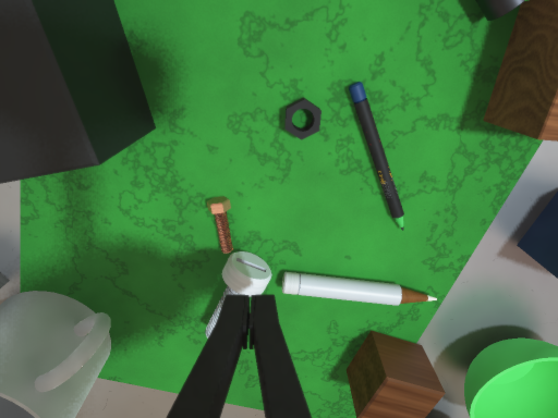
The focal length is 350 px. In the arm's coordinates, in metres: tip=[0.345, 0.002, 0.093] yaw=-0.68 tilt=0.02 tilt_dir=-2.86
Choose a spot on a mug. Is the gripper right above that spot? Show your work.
Mug: pixel (41, 346)
Spot straight below the gripper: (257, 241)
Error right in the image ≈ -0.132 m
Error up in the image ≈ -0.051 m
Image right, in the arm's axes = (cos(yaw), sin(yaw)) = (cos(-0.68), sin(-0.68)) = (0.778, -0.629)
Image up, in the arm's axes = (-sin(yaw), cos(yaw)) = (0.629, 0.778)
Move = error right · image right + error up · image up = -0.132 · (0.778, -0.629) + (-0.051) · (0.629, 0.778) = (-0.135, 0.043) m
Target = tip + move = (0.345, 0.002) + (-0.135, 0.043) = (0.210, 0.045) m
Distance to move = √((-0.135)² + 0.043²) = 0.142 m
Lined up (within 0.02 m)? 0.142 ≥ 0.02, so no
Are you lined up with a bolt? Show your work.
Bolt: pixel (242, 279)
Spot straight below the gripper: (257, 241)
Error right in the image ≈ -0.007 m
Error up in the image ≈ -0.010 m
Image right, in the arm's axes = (cos(yaw), sin(yaw)) = (cos(-0.68), sin(-0.68)) = (0.778, -0.629)
Image up, in the arm's axes = (-sin(yaw), cos(yaw)) = (0.629, 0.778)
Move = error right · image right + error up · image up = -0.007 · (0.778, -0.629) + (-0.010) · (0.629, 0.778) = (-0.012, -0.003) m
Target = tip + move = (0.345, 0.002) + (-0.012, -0.003) = (0.333, -0.001) m
Distance to move = √((-0.012)² + (-0.003)²) = 0.012 m
Lined up (within 0.02 m)? 0.012 < 0.02, so yes
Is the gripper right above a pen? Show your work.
Pen: pixel (376, 150)
Spot straight below the gripper: (257, 241)
Error right in the image ≈ 0.071 m
Error up in the image ≈ 0.065 m
Image right, in the arm's axes = (cos(yaw), sin(yaw)) = (cos(-0.68), sin(-0.68)) = (0.778, -0.629)
Image up, in the arm's axes = (-sin(yaw), cos(yaw)) = (0.629, 0.778)
Move = error right · image right + error up · image up = 0.071 · (0.778, -0.629) + 0.065 · (0.629, 0.778) = (0.096, 0.006) m
Target = tip + move = (0.345, 0.002) + (0.096, 0.006) = (0.441, 0.008) m
Distance to move = √(0.096² + 0.006²) = 0.096 m
Lined up (within 0.02 m)? 0.096 ≥ 0.02, so no
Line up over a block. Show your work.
Block: pixel (392, 379)
Spot straight below the gripper: (257, 241)
Error right in the image ≈ 0.090 m
Error up in the image ≈ -0.079 m
Image right, in the arm's axes = (cos(yaw), sin(yaw)) = (cos(-0.68), sin(-0.68)) = (0.778, -0.629)
Image up, in the arm's axes = (-sin(yaw), cos(yaw)) = (0.629, 0.778)
Move = error right · image right + error up · image up = 0.090 · (0.778, -0.629) + (-0.079) · (0.629, 0.778) = (0.020, -0.118) m
Target = tip + move = (0.345, 0.002) + (0.020, -0.118) = (0.365, -0.116) m
Distance to move = √(0.020² + (-0.118)²) = 0.120 m
Already lined up (within 0.02 m)? 0.120 ≥ 0.02, so no
